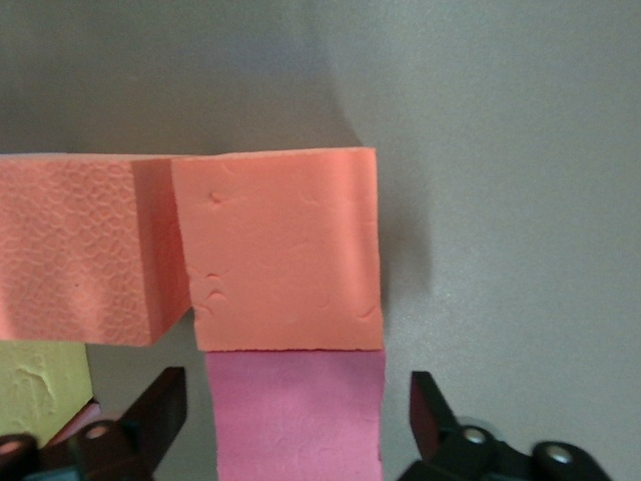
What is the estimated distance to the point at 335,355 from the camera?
0.399 ft

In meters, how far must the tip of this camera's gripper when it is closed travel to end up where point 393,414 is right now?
0.058

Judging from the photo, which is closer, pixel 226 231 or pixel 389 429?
pixel 226 231

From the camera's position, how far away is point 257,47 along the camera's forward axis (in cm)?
15.7

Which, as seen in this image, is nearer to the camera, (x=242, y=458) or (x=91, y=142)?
(x=242, y=458)

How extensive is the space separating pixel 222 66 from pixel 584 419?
0.234 metres

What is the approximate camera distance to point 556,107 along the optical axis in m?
0.156

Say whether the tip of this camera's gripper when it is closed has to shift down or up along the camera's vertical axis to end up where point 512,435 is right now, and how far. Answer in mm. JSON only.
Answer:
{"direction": "down", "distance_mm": 33}

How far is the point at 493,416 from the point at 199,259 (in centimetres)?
16.3

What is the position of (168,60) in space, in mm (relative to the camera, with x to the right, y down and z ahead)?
(-64, -76, 160)

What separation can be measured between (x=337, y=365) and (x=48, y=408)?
0.138m

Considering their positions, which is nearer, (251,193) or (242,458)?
(251,193)

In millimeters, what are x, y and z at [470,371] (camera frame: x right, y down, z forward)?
(70, 61, 185)

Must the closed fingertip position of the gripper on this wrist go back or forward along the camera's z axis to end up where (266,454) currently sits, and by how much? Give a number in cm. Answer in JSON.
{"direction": "back", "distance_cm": 3.2}

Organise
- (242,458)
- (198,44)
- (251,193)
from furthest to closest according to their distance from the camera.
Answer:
(198,44) > (242,458) > (251,193)

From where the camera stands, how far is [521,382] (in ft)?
0.607

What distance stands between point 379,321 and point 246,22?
12.7 centimetres

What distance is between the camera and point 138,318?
120mm

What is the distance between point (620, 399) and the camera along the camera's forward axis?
184mm

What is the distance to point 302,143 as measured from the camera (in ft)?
0.540

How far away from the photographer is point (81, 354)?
190mm

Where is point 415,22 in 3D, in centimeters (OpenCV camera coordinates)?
(3.6, -8.7, 15.2)

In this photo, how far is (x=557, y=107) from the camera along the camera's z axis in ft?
0.512

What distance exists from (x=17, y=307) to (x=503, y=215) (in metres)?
0.183

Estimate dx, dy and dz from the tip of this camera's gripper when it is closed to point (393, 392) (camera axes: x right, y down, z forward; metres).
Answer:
(0.044, 0.010, 0.026)

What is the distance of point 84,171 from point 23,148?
0.300 feet

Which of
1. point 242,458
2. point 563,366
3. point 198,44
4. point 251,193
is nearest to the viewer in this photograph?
point 251,193
